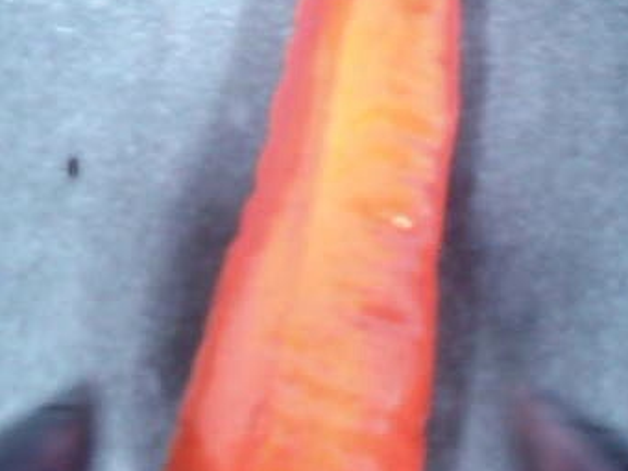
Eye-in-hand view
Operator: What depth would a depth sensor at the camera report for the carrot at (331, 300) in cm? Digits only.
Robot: 12.1
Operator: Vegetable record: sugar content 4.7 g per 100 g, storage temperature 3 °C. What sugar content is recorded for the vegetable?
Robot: The recorded sugar content is 4.7 g per 100 g.
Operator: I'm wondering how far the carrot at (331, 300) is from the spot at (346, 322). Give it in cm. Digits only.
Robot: 0.4
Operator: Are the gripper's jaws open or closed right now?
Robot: Open
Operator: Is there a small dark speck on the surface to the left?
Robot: Yes, there is
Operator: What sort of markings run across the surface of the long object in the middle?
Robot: Short crosswise ridges
